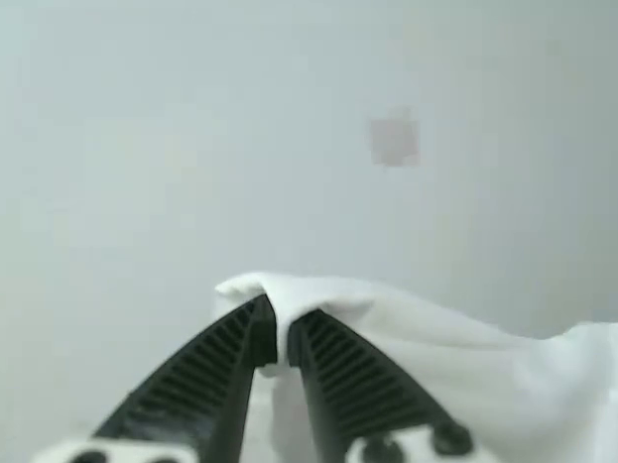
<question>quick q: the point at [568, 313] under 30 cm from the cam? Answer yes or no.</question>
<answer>no</answer>
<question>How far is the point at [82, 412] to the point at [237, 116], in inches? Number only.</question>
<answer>15.6</answer>
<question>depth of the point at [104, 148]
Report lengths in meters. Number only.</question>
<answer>0.500</answer>
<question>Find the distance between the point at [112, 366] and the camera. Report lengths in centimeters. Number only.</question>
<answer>53.2</answer>
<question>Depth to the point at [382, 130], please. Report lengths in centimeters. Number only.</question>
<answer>54.9</answer>
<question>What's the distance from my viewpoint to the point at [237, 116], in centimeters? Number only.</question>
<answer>52.3</answer>
